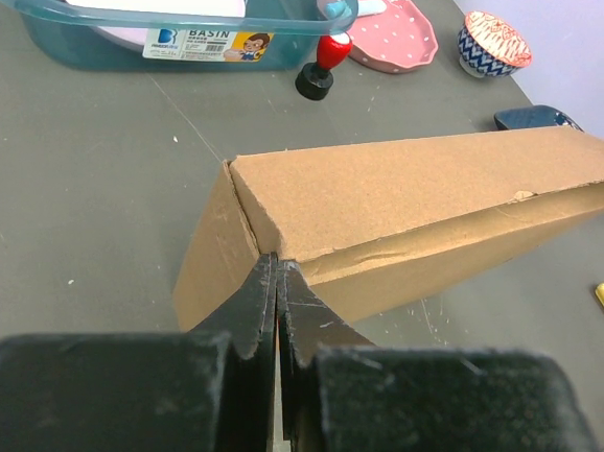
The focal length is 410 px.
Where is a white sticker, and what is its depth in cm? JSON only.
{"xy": [166, 44], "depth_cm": 37.4}
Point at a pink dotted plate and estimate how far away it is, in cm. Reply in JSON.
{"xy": [393, 40], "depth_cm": 58.3}
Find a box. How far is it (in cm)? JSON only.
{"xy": [387, 222], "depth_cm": 16.1}
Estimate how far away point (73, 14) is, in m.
0.306
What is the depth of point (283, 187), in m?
0.162
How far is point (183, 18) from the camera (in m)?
0.346
